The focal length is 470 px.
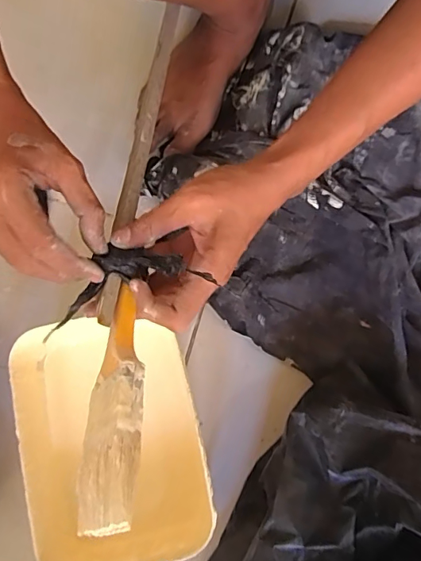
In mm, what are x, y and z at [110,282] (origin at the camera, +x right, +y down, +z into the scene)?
(-64, 2, 300)

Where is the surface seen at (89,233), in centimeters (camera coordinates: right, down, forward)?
(-7.7, -3.0, 29.8)

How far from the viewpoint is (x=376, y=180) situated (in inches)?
17.71

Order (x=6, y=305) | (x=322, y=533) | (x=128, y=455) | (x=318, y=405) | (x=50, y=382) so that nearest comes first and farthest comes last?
(x=128, y=455) → (x=322, y=533) → (x=318, y=405) → (x=50, y=382) → (x=6, y=305)

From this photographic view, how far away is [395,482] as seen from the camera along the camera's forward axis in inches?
12.95

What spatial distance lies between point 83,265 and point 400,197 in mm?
299

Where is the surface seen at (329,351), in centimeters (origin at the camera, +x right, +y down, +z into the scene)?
(11.4, 6.8, 45.0)

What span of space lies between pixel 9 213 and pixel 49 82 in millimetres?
292

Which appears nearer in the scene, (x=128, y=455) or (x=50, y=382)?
(x=128, y=455)

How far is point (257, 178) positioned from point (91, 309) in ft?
0.467

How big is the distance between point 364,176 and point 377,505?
0.948 ft

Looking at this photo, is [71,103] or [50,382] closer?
[50,382]

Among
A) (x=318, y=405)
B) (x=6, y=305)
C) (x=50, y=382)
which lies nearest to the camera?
(x=318, y=405)

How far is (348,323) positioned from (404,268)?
73 mm

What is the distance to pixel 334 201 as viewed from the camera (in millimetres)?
450

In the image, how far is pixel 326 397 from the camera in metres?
0.383

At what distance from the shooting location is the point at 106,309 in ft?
0.954

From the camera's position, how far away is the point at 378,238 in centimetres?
43.9

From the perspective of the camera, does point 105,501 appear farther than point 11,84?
No

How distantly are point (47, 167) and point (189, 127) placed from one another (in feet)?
0.758

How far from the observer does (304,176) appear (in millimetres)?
323

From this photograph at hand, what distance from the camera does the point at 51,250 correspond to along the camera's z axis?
26.7 cm

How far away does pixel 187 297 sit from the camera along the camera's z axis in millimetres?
296
